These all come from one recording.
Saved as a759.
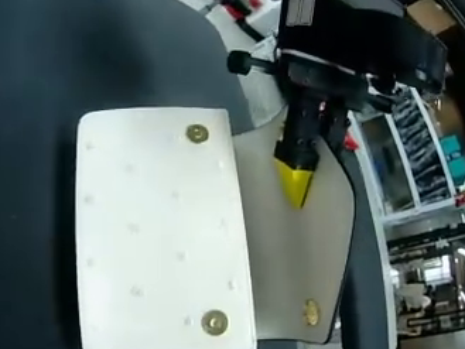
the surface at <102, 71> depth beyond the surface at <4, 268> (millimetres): 158
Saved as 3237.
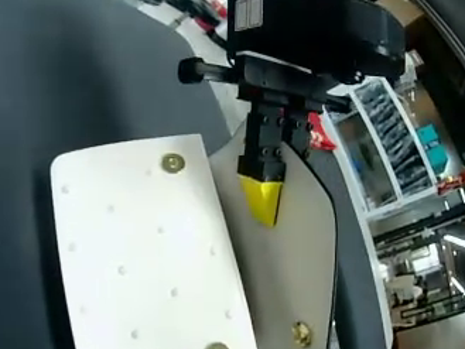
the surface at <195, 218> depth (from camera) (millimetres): 223
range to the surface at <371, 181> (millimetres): 2919
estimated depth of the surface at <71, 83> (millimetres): 313
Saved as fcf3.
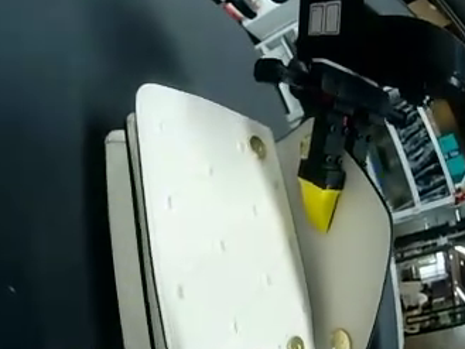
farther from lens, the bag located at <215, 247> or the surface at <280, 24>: surface at <280, 24>
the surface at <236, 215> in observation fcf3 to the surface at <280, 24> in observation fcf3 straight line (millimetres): 3668
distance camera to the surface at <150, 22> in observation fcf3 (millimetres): 328
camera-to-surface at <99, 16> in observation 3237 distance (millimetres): 437
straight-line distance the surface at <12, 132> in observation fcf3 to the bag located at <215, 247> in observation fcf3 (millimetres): 139
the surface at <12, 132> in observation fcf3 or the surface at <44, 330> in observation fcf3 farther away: surface at <12, 132> in observation fcf3
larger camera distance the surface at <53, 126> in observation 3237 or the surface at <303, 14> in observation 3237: surface at <53, 126> in observation 3237
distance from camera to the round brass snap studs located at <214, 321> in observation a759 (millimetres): 179
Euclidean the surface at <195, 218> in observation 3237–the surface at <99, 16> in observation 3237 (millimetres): 429
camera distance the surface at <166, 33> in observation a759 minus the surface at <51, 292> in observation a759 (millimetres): 288
